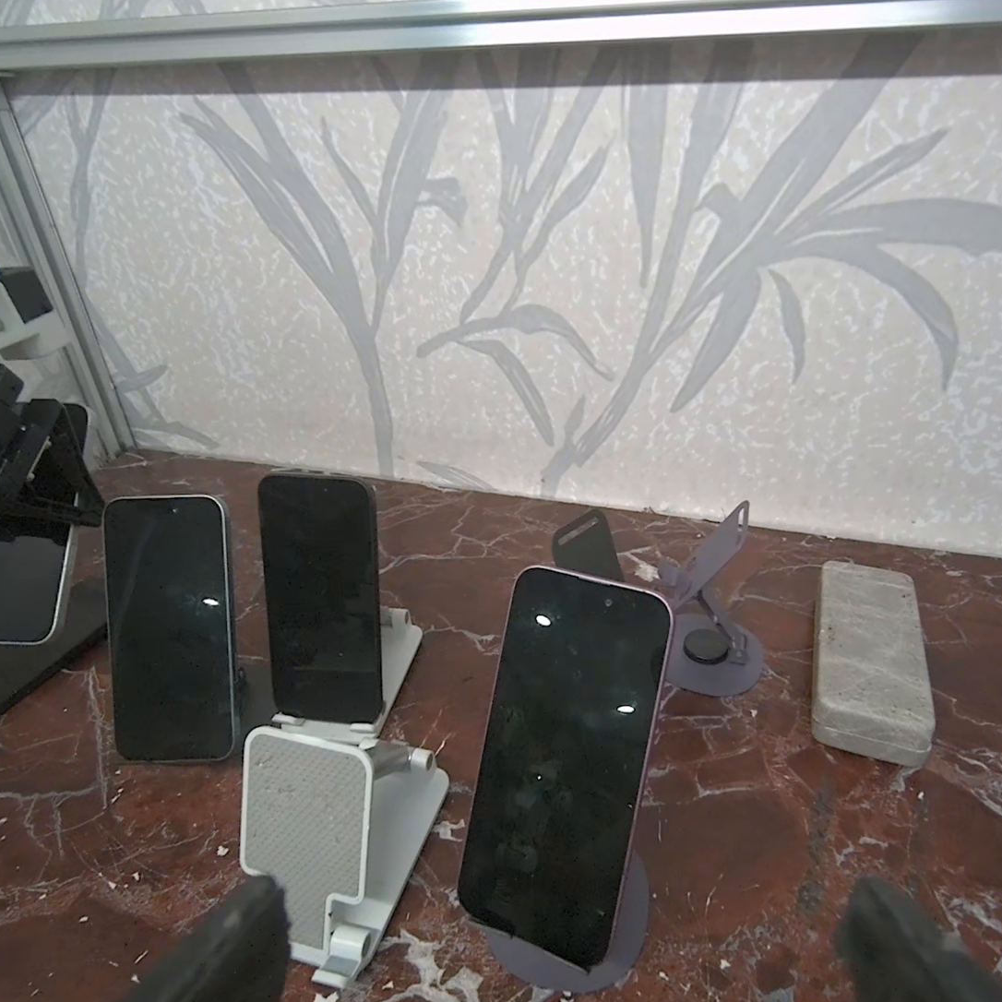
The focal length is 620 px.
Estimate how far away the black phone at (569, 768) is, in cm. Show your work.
True size ≈ 7.0 cm
Endpoints: (482, 752), (642, 782)
Size in the image = √((642 − 482)² + (782 − 752)²) = 163 px
Depth = focal length × true size ÷ size in the image = 620 × 7.0 ÷ 163 = 26.6 cm
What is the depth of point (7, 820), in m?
0.359
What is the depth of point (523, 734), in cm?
26.5
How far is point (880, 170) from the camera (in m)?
0.494
